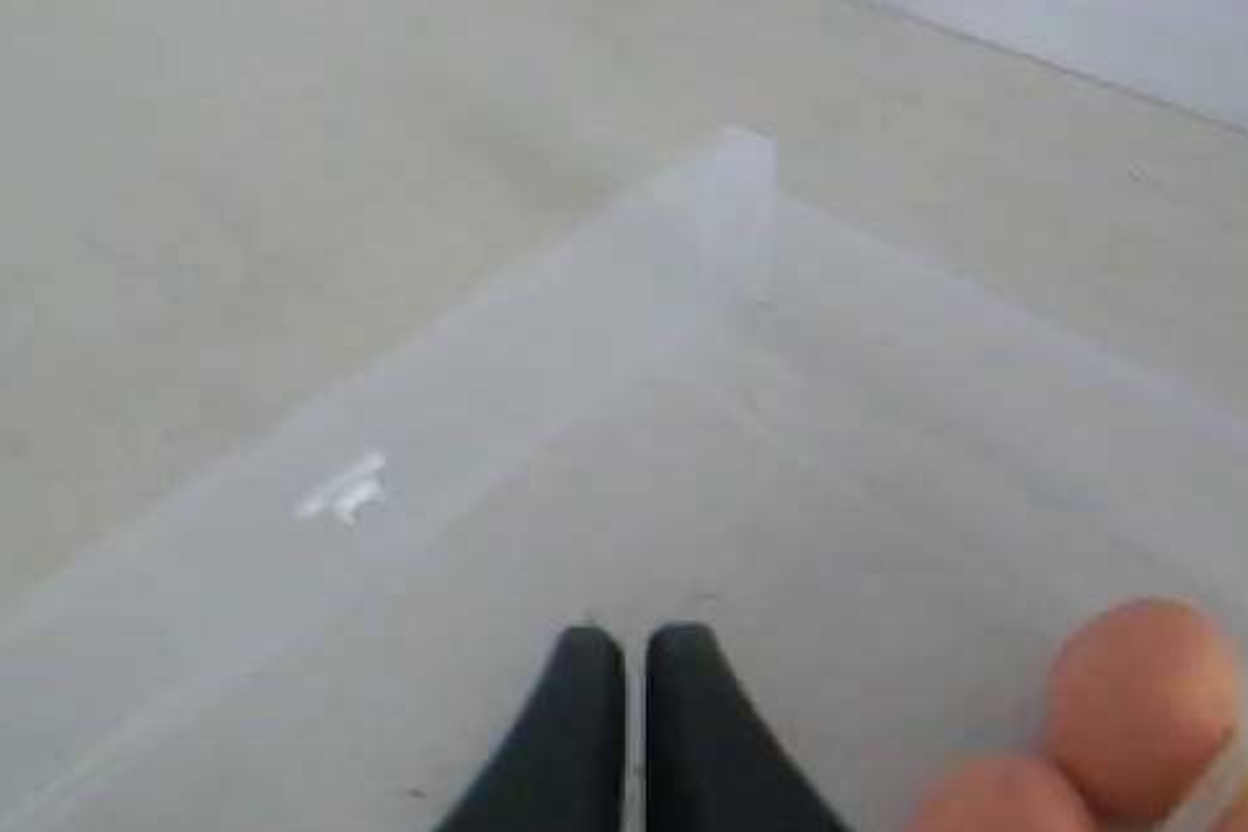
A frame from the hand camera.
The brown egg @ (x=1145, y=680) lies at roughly 11.5 in from the camera.
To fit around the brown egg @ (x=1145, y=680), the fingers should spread 1.9 in.
